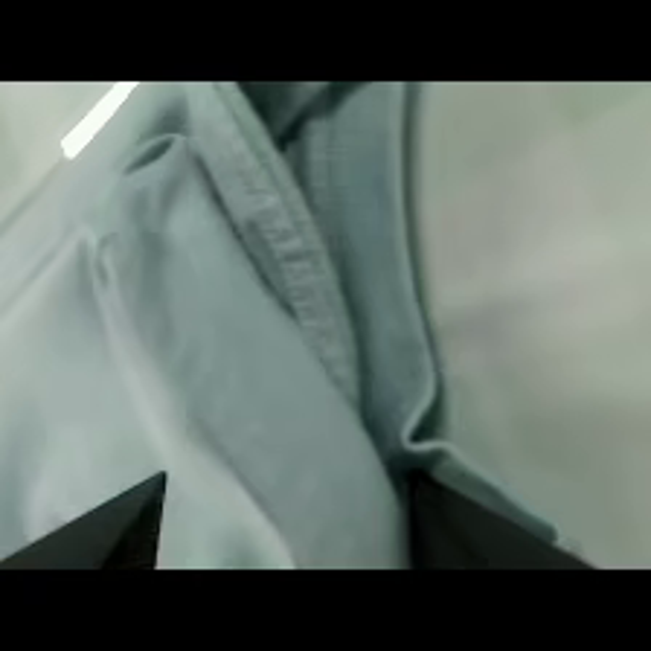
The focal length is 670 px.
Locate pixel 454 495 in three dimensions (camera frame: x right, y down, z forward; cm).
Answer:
(4.5, 3.5, 17.5)

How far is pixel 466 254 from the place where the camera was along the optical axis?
0.159 meters

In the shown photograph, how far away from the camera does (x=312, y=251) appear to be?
0.172 metres

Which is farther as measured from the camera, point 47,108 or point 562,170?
point 47,108

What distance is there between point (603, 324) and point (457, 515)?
55mm

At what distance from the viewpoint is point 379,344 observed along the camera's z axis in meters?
0.174

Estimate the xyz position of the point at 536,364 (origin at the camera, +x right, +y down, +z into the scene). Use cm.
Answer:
(5.8, 0.1, 15.2)

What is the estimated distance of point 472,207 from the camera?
156 millimetres

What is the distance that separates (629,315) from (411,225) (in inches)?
2.14

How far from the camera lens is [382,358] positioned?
0.174 metres

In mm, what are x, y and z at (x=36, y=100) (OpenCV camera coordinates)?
(-97, -103, 263)

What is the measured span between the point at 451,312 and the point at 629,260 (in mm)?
41

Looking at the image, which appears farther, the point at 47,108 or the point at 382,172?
the point at 47,108

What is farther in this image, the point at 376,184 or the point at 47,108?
the point at 47,108

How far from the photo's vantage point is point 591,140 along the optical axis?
138mm

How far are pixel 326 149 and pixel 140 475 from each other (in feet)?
0.434

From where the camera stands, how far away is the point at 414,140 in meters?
0.163

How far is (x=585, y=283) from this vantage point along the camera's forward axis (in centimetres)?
14.3

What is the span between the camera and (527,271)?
0.150 meters

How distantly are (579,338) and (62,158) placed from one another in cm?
19.7

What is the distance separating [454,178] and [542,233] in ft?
0.081
